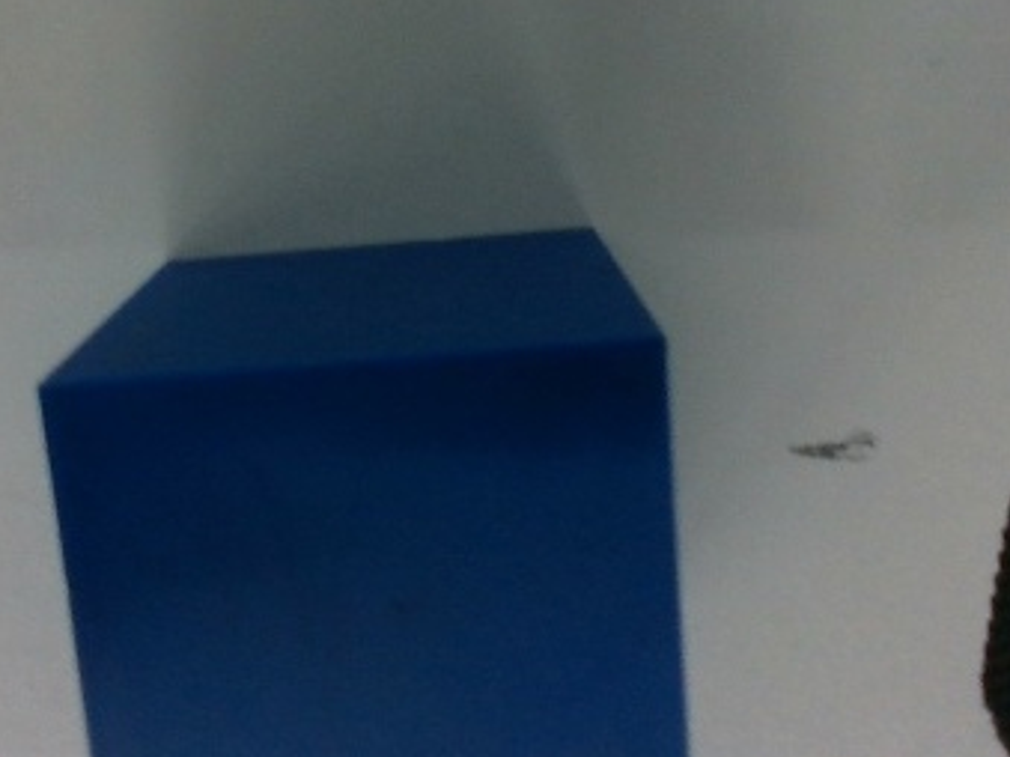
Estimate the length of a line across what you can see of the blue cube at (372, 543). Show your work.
Physical size ≈ 5.1 cm
Edges: (66, 562), (670, 526)
Size in pixels = √((670 - 66)² + (562 - 526)²) = 605 px
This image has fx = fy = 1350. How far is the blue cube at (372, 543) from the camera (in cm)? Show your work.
Depth = focal length × physical size / size in pixels = 1350 × 5.1 / 605 = 11.4 cm
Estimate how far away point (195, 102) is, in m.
0.15
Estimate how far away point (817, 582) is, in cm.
16.8
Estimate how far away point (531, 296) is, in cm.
12.8
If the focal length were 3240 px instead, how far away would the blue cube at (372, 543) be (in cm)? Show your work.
Depth = focal length × physical size / size in pixels = 3240 × 5.1 / 605 = 27.3 cm
